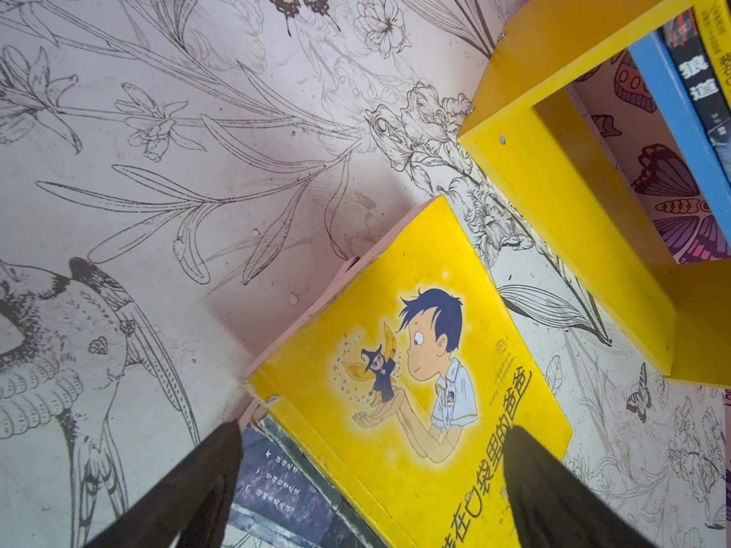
Q: Which of the dark book at 276,498 and the black book at 723,135 is at the greater distance from the camera?
A: black book
Q: Please tell me the depth of the yellow book at 404,379 as seen from the camera. Use metres. Round it. Number only.
A: 0.17
Q: From the camera, how far is the spot at 426,295 in metres? Round it. Number only.
A: 0.18
Q: How far is the spot at 587,213 from me, looking through this camera in metres? Round it. Number only.
A: 0.39
